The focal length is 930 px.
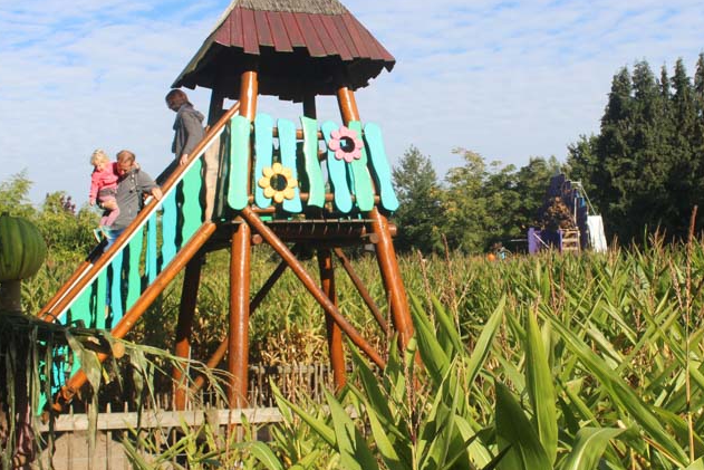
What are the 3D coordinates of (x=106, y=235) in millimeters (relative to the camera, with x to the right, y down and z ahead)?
(-2073, 0, 8126)

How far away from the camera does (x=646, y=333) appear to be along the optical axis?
2695 millimetres

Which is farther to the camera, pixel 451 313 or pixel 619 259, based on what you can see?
pixel 619 259

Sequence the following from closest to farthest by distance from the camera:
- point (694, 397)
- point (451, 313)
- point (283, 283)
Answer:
point (694, 397) < point (451, 313) < point (283, 283)

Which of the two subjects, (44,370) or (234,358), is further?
(234,358)

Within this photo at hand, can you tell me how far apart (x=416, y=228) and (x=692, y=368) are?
144ft

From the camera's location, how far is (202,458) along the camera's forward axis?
12.0ft

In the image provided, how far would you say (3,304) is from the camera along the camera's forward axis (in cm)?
457

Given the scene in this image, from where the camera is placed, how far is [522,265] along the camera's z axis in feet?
36.6

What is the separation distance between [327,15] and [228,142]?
1777 mm

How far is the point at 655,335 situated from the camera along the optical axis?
2670 mm

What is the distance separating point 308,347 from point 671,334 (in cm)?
981

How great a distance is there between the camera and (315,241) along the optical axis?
938 centimetres

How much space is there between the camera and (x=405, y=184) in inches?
1939

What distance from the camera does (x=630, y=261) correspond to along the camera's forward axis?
280 inches

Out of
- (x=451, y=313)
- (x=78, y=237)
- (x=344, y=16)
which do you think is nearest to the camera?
(x=451, y=313)

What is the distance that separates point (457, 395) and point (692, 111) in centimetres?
4915

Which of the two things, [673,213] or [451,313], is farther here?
[673,213]

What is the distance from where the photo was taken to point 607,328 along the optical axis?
149 inches

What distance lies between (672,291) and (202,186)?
424 centimetres

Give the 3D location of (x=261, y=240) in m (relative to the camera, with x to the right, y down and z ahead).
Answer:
(-0.77, 0.05, 8.13)

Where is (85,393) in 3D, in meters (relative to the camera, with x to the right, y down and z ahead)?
(-2.62, 1.56, 9.48)

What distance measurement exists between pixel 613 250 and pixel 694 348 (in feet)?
25.7
